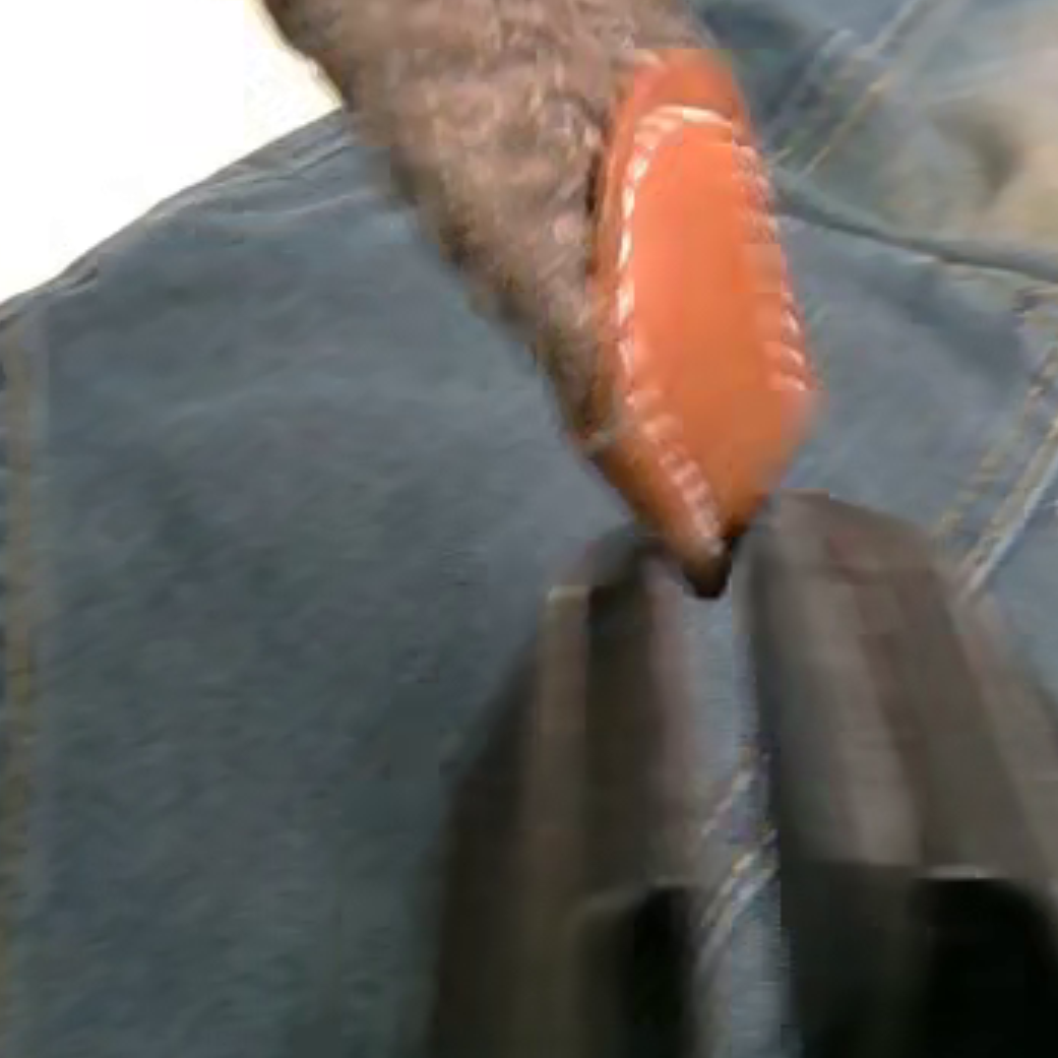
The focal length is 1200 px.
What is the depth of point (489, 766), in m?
0.072
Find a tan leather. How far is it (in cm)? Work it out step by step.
Position in the image: (705, 400)
Opposite edges: (692, 580), (715, 56)
Size in the image = sqrt((715 - 692)**2 + (580 - 56)**2) = 525 px
True size ~ 4.0 cm
Depth = focal length * true size / size in the image = 1200 * 4.0 / 525 = 9.1 cm
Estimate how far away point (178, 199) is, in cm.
21.7
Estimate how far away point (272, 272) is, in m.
0.206
